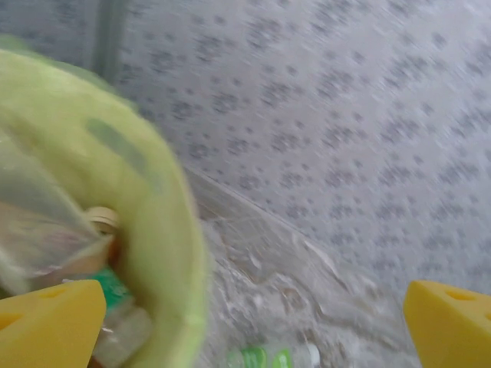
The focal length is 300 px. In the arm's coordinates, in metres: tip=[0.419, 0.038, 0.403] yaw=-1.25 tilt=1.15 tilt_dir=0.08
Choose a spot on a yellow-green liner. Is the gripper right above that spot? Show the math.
Yellow-green liner: pixel (165, 230)
Going straight down, the gripper lands at: (173, 342)
Offset right in the image ≈ -0.011 m
Offset up in the image ≈ 0.073 m
Image right, in the arm's axes = (cos(yaw), sin(yaw)) = (cos(-1.25), sin(-1.25)) = (0.315, -0.949)
Image up, in the arm's axes = (-sin(yaw), cos(yaw)) = (0.949, 0.315)
Move = offset right * image right + offset up * image up = -0.011 * (0.315, -0.949) + 0.073 * (0.949, 0.315) = (0.066, 0.033) m
Target = tip + move = (0.419, 0.038) + (0.066, 0.033) = (0.485, 0.071) m
Length of the move = sqrt(0.066^2 + 0.033^2) = 0.074 m
Lined up (within 0.02 m)? 0.074 >= 0.02, so no
